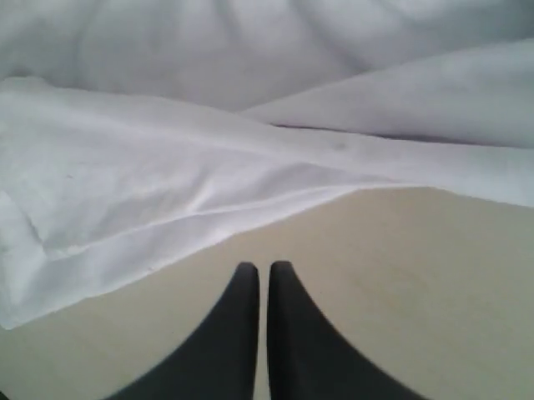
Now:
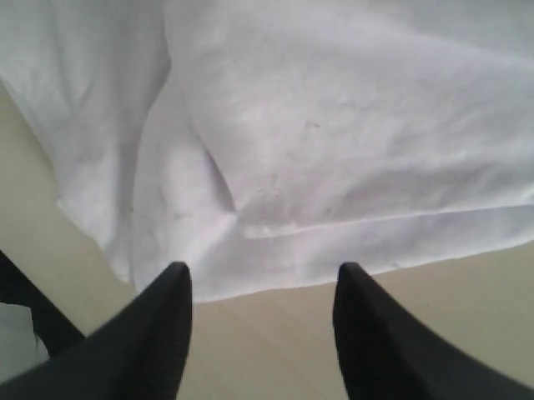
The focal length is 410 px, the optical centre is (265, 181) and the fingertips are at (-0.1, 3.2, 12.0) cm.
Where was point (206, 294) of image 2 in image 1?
[37, 308]
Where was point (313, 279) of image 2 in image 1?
[106, 287]
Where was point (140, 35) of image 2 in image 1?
out of view
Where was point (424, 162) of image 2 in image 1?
[135, 195]
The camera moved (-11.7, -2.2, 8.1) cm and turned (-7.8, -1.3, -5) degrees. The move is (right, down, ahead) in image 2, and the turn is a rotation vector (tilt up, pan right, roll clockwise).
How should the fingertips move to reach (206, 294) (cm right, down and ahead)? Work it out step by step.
Match in image 1: (37, 308)
Lens distortion: small
With the camera's turn undone = (37, 308) rotated by (7.8, 1.3, 5) degrees = (48, 229)
Shift in x = 48 − 206 = -158 px
Pixels from centre = 48 − 265 = -217 px
Depth = (focal length × move right − pixels from centre × move ahead) / shift = (410 × (-11.7) − (-217) × 8.1) / (-158) = (-4797 − (-1757.7)) / (-158) = -3039.3 / (-158) = 19.2 cm
Right of the camera = (x − centre x) × depth / focal length = (206 − 265) × 19.2 / 410 = -2.8 cm
Down from the camera = (y − centre y) × depth / focal length = (294 − 181) × 19.2 / 410 = 5.3 cm
From the fingertips = (right, down, depth) − fingertips = (-2.8, 5.3, 19.2) − (-0.1, 3.2, 12.0) = (-2.7, 2.1, 7.2) cm
Would the fingertips close on that exact spot? no
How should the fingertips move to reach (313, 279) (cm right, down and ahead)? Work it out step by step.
Match in image 1: (106, 287)
Lens distortion: small
With the camera's turn undone = (106, 287) rotated by (7.8, 1.3, 5) degrees = (114, 215)
Shift in x = 114 − 313 = -199 px
Pixels from centre = 114 − 265 = -151 px
Depth = (focal length × move right − pixels from centre × move ahead) / shift = (410 × (-11.7) − (-151) × 8.1) / (-199) = (-4797 − (-1223.1)) / (-199) = -3573.9 / (-199) = 18.0 cm
Right of the camera = (x − centre x) × depth / focal length = (313 − 265) × 18.0 / 410 = 2.1 cm
Down from the camera = (y − centre y) × depth / focal length = (279 − 181) × 18.0 / 410 = 4.3 cm
From the fingertips = (right, down, depth) − fingertips = (2.1, 4.3, 18.0) − (-0.1, 3.2, 12.0) = (2.2, 1.1, 6.0) cm
Would the fingertips close on that exact spot? no
